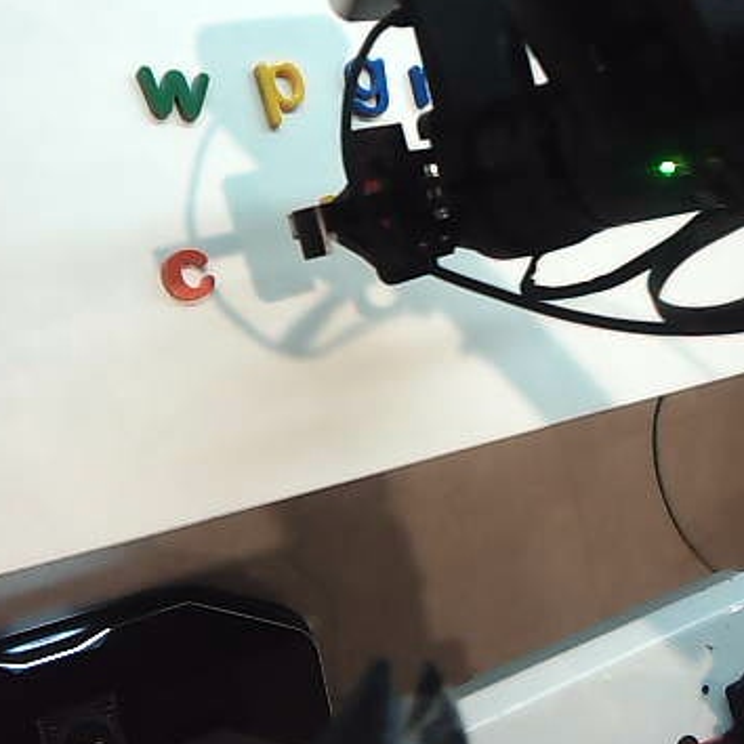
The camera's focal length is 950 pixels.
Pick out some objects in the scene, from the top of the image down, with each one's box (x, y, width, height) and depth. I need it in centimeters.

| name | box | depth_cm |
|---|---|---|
| yellow letter p | [254, 61, 51, 69] | 48.7 |
| green letter w | [137, 67, 71, 55] | 45.3 |

